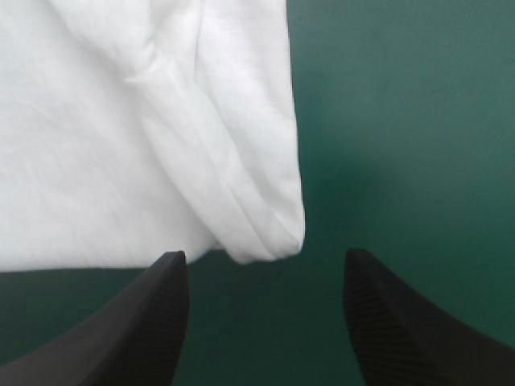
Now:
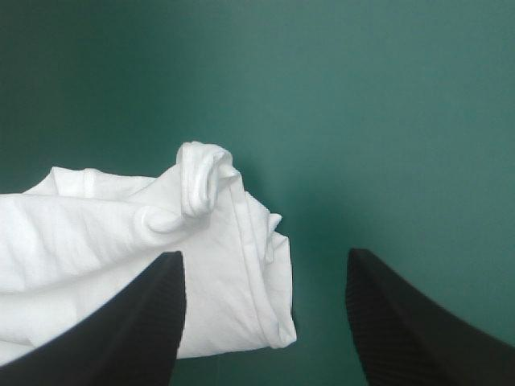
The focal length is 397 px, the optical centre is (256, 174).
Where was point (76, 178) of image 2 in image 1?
out of view
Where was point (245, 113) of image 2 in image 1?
out of view
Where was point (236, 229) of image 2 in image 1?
out of view
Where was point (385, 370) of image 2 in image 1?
on the gripper
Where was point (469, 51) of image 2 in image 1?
out of view
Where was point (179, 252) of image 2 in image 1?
on the gripper
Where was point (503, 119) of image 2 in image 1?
out of view
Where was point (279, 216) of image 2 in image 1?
out of view
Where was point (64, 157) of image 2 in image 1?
out of view
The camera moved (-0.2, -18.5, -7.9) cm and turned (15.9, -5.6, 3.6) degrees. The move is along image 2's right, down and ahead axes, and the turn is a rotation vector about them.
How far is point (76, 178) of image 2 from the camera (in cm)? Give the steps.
Same point in image 1: out of view, so can't triangulate
Depth by eye: about 27.8 cm
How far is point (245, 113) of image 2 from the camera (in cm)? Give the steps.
Same point in image 1: out of view, so can't triangulate
Depth by eye: about 26.5 cm
